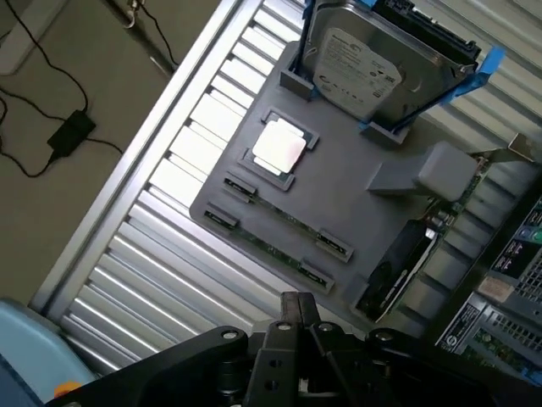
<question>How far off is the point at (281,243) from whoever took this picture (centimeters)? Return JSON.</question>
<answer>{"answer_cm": 33.8}</answer>
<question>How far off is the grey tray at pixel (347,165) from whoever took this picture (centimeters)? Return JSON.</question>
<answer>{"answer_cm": 33.4}</answer>
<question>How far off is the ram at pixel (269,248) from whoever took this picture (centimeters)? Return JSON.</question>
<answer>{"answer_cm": 33.7}</answer>
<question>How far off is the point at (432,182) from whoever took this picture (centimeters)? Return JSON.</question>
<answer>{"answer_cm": 19.8}</answer>
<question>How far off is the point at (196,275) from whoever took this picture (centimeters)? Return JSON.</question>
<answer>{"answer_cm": 35.0}</answer>
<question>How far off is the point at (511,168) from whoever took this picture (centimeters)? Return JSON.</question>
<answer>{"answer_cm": 34.1}</answer>
